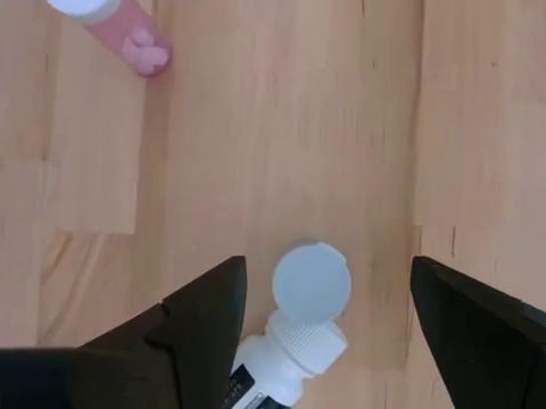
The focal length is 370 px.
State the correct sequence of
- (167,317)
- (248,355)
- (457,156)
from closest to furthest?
(167,317)
(248,355)
(457,156)

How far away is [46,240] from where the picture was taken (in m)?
0.192

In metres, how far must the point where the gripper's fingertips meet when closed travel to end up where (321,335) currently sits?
0.051

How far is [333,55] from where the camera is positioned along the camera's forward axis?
0.605 ft

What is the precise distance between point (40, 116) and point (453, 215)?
0.214 metres

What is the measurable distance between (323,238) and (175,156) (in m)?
0.084

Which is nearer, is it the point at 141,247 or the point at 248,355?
the point at 248,355

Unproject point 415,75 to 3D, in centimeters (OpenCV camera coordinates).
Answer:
(7.2, -6.5, 18.1)

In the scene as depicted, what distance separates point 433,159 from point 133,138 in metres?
0.151

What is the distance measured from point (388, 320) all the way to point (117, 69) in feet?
0.609

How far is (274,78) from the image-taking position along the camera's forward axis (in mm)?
186

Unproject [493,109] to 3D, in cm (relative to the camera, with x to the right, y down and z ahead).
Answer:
(11.0, -4.8, 17.8)

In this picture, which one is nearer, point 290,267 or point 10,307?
point 290,267

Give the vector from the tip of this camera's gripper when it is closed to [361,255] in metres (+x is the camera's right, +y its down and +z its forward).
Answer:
(0.026, 0.006, 0.073)

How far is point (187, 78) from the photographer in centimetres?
18.9

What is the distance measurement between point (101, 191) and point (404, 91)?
160 millimetres

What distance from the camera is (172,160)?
0.619ft

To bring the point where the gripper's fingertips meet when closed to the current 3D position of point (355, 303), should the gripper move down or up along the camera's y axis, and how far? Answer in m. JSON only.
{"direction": "down", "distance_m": 0.030}

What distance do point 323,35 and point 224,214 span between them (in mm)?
103

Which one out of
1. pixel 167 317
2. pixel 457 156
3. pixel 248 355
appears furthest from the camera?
pixel 457 156

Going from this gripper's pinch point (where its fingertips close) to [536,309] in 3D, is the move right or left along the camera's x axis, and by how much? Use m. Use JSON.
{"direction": "right", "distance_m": 0.034}

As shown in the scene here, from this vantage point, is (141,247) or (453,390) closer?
(453,390)

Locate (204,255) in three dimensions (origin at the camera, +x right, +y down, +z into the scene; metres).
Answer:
(-0.034, 0.025, 0.186)

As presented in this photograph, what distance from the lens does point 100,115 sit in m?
0.192

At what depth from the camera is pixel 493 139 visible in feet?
0.582

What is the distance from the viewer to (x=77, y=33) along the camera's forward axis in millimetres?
194

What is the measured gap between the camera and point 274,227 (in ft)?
0.604
